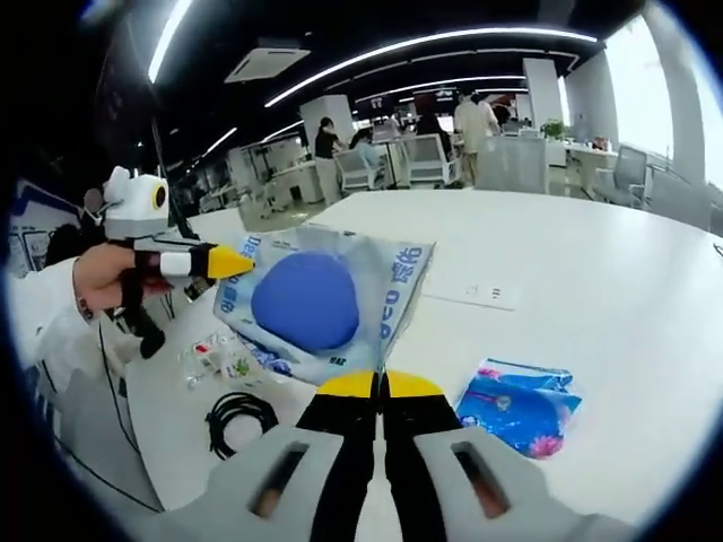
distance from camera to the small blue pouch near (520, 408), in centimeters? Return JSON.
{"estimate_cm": 17.7}

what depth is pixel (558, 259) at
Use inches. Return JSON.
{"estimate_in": 14.8}

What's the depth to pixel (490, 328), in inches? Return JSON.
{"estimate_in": 11.7}

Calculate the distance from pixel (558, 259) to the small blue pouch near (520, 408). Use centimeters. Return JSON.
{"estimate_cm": 33.5}

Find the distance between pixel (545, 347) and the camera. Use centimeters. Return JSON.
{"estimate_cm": 23.9}

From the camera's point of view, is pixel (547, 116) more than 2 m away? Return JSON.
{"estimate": true}

